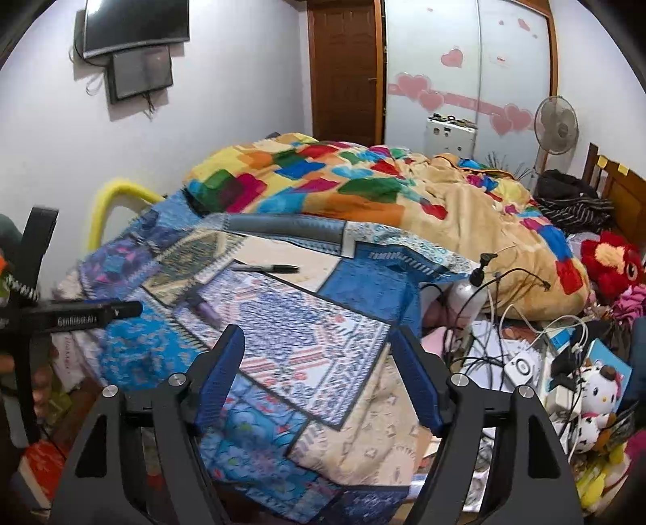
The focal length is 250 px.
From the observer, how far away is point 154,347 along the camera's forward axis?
0.317m

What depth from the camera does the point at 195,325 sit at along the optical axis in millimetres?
352

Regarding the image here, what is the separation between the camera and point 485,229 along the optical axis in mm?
475

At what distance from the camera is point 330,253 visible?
542mm

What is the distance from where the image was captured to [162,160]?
117.8cm

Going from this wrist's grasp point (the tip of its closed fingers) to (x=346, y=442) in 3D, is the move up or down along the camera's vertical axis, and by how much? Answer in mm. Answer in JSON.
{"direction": "down", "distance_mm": 154}

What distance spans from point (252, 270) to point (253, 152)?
0.601 meters

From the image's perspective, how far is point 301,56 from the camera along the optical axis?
204.2 centimetres

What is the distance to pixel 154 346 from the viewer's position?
0.317 meters

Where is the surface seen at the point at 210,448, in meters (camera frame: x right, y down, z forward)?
(-0.145, 0.253, 0.255)

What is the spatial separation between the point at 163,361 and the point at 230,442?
15.4 cm

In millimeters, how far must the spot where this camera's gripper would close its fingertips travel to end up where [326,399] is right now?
180

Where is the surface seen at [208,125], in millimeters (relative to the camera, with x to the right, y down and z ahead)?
(-744, -978, 1411)

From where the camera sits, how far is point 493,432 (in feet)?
0.783

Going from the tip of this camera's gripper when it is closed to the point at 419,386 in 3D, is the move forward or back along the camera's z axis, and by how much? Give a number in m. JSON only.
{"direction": "back", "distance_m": 0.049}

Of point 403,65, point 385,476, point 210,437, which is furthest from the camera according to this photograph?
point 403,65

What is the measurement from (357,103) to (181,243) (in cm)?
250.2

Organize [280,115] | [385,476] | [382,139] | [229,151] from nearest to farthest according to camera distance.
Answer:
[385,476] → [229,151] → [382,139] → [280,115]

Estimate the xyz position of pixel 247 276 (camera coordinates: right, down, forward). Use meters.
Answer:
(-0.121, 0.017, 0.433)

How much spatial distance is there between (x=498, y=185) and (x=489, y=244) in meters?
0.613

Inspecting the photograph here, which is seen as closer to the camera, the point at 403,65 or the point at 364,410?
the point at 364,410

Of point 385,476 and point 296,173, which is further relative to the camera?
point 296,173

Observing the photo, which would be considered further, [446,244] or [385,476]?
[446,244]

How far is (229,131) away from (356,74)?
59.58 inches

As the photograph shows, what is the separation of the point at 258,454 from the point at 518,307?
541 mm

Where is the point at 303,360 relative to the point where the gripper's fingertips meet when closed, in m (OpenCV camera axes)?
(-0.016, 0.084, 0.177)

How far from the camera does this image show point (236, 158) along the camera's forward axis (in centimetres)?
80.3
